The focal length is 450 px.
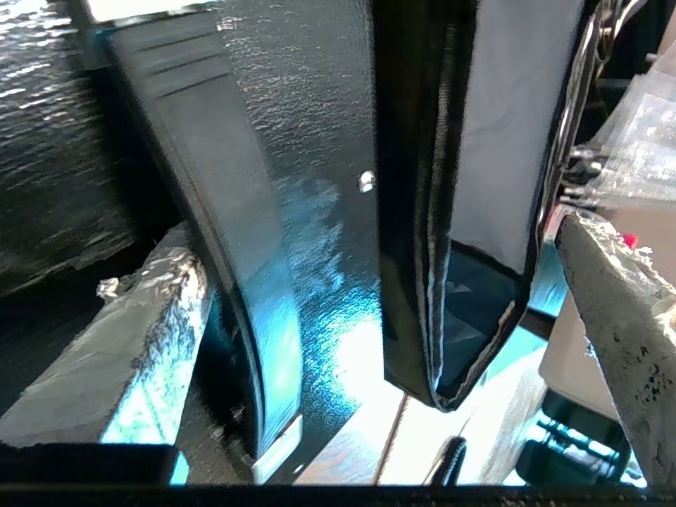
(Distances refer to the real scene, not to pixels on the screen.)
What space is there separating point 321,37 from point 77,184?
19.4 cm

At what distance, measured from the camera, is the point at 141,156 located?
246 mm

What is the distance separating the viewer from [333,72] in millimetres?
343

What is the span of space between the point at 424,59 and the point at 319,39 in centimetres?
18.6

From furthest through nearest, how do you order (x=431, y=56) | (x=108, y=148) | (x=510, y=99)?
(x=510, y=99) > (x=108, y=148) > (x=431, y=56)

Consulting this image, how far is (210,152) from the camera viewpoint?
0.765 ft

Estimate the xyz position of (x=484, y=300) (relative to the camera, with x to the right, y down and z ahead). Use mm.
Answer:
(132, 43, 410)

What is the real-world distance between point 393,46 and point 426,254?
0.097m

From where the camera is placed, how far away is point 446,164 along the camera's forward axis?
7.45 inches

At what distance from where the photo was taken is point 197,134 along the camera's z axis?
22.9 cm

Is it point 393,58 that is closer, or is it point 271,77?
point 393,58

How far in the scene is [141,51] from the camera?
8.08 inches

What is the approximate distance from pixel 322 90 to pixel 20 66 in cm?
19.7

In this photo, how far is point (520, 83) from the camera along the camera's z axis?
0.336 m

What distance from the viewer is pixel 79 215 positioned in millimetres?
234

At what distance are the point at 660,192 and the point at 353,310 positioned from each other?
0.438 metres

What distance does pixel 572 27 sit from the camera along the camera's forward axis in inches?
11.53

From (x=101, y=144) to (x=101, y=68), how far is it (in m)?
0.036

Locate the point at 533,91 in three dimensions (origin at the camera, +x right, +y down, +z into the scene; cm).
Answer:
(14.5, -12.1, 33.4)

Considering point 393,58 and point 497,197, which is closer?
point 393,58

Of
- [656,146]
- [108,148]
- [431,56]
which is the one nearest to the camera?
[431,56]

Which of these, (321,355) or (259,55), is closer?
(259,55)

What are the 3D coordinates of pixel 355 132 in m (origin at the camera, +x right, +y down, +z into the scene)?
(0.014, -0.103, 0.386)
